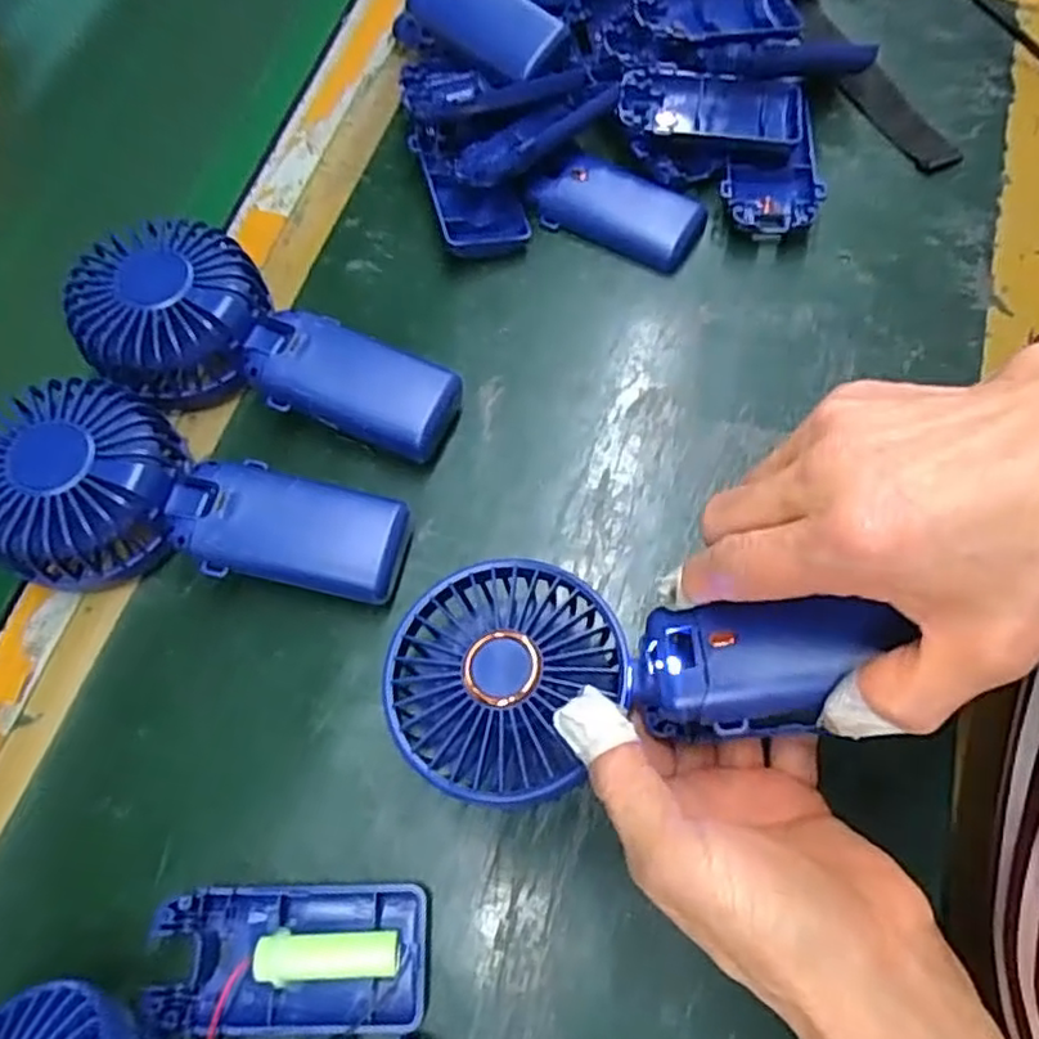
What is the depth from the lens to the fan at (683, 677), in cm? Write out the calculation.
Edges: (386, 714), (912, 627)
True size parallel to the image plane ~ 18.5 cm
Size in the image = sqrt((912 - 386)**2 + (714 - 627)**2) = 533 px
Focal length ~ 770 px
Depth = focal length * true size / size in the image = 770 * 18.5 / 533 = 26.7 cm
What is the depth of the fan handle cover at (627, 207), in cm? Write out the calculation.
Edges: (533, 179), (695, 246)
True size parallel to the image plane ~ 9.0 cm
Size in the image = sqrt((695 - 533)**2 + (246 - 179)**2) = 175 px
Depth = focal length * true size / size in the image = 770 * 9.0 / 175 = 39.6 cm
